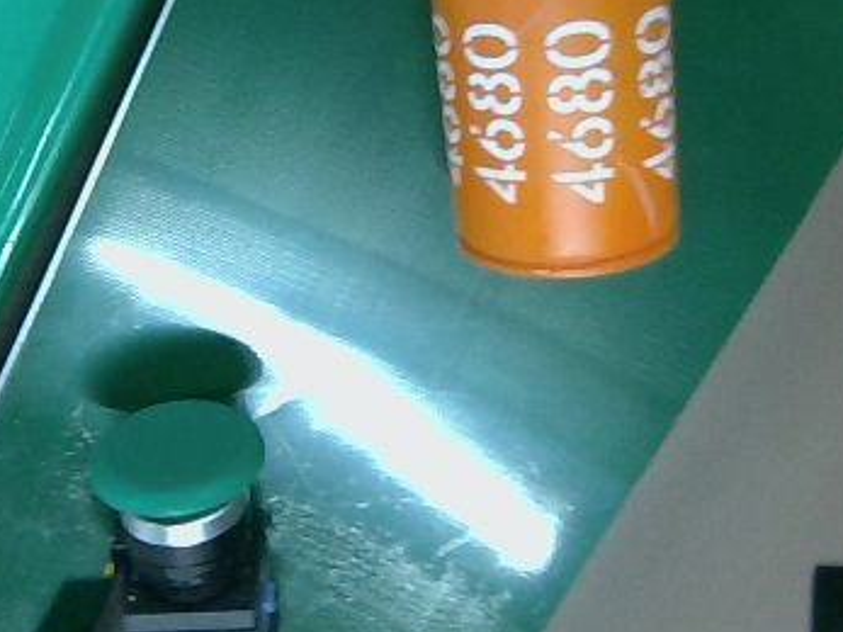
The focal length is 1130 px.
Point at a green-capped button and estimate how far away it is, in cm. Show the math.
Location: (180, 458)
Opposite edges: (95, 460), (261, 460)
Apparent size = 261 - 95 = 166 px
Real size: about 3.7 cm
Depth = focal length * real size / apparent size = 1130 * 3.7 / 166 = 25.2 cm
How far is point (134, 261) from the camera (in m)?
0.256
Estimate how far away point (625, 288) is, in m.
0.263
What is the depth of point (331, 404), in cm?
26.9
